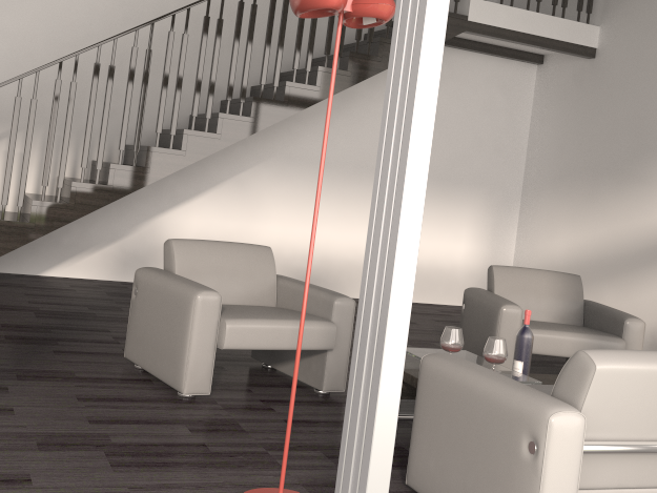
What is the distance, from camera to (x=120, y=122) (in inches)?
330

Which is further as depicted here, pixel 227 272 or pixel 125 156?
pixel 125 156

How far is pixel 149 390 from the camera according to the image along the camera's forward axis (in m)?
4.69

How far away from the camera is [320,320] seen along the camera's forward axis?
4883 millimetres

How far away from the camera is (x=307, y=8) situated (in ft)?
10.2

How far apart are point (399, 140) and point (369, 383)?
1.78ft

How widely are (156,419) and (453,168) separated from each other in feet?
20.1

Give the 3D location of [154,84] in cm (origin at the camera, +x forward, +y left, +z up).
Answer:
(847, 160, 148)

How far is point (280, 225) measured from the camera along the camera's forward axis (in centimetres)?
908

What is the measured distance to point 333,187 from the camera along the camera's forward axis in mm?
9247

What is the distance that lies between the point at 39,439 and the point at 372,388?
2076 millimetres

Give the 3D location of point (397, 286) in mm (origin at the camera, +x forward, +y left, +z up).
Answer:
(2038, -151, -86)

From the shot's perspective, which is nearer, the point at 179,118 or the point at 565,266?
the point at 179,118

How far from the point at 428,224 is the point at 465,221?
1.46 feet

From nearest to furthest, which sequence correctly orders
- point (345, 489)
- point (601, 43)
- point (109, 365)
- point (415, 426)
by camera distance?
point (345, 489) < point (415, 426) < point (109, 365) < point (601, 43)

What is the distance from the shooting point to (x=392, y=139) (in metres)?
2.08

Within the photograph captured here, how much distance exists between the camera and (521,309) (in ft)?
18.5

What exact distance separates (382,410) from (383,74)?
24.8ft

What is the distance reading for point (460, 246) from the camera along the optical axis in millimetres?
9878

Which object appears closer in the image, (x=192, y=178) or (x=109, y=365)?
(x=109, y=365)

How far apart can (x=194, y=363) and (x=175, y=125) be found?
347cm

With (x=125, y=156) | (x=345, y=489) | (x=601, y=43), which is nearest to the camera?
(x=345, y=489)

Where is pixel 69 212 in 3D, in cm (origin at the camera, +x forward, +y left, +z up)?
(736, 203, 27)
